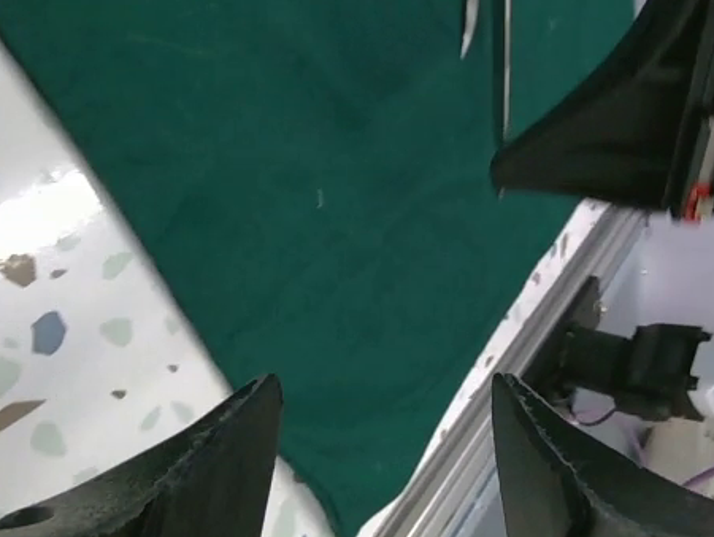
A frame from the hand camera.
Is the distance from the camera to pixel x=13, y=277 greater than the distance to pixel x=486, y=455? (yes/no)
No

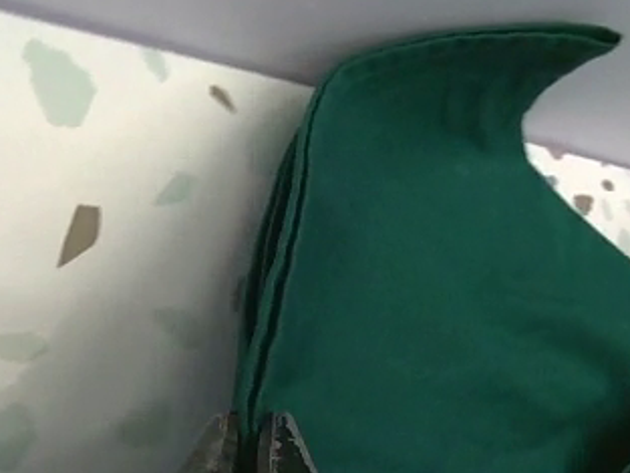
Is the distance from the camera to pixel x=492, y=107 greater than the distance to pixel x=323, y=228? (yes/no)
Yes

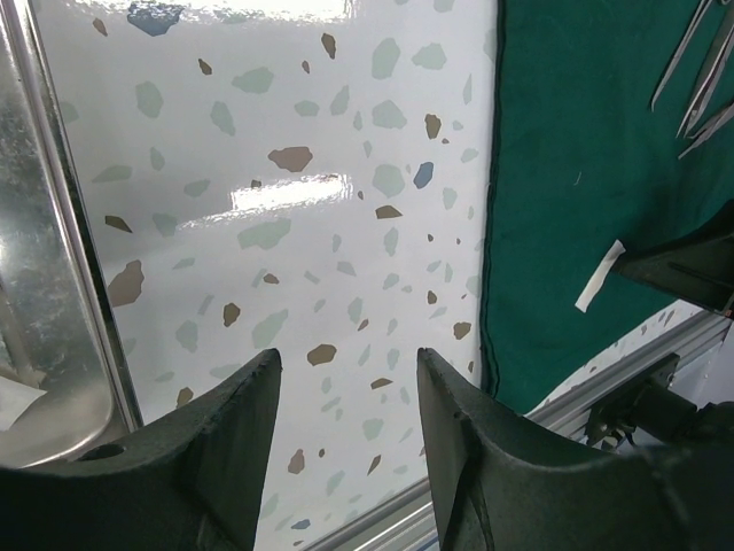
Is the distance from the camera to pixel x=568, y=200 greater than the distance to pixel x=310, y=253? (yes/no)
Yes

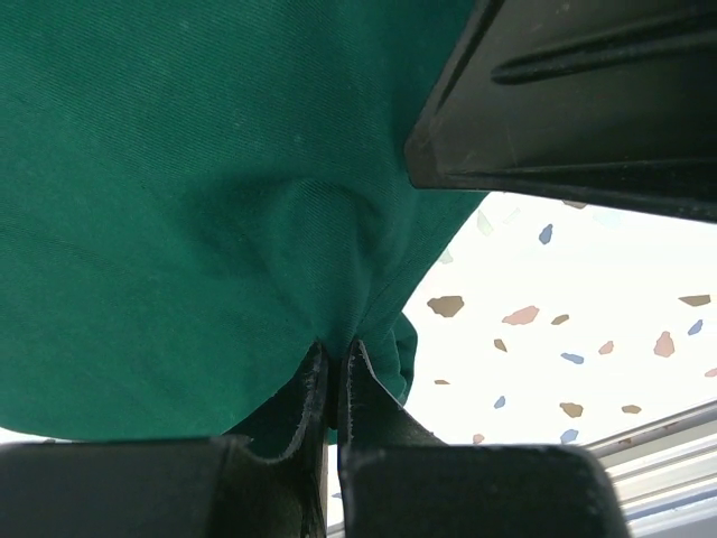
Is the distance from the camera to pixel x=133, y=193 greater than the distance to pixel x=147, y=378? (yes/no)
No

